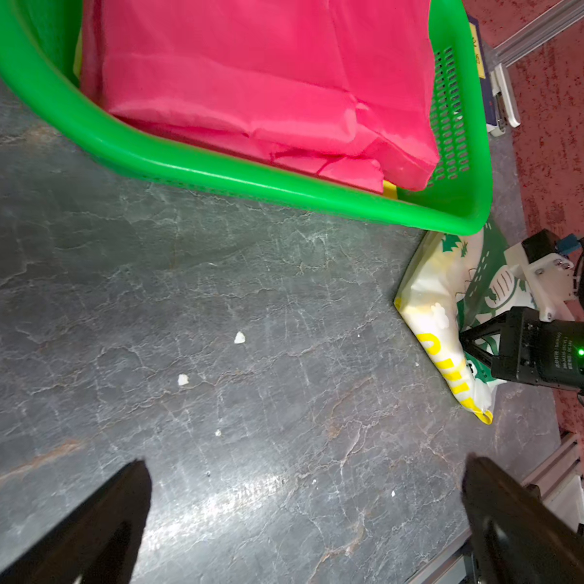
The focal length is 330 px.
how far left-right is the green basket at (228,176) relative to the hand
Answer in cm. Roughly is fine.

4 centimetres left.

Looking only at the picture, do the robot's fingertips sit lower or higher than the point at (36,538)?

Higher.

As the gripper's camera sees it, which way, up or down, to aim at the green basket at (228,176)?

Up.

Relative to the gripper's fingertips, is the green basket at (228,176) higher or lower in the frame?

Higher.

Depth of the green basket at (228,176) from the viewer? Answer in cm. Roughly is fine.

Approx. 15 centimetres.

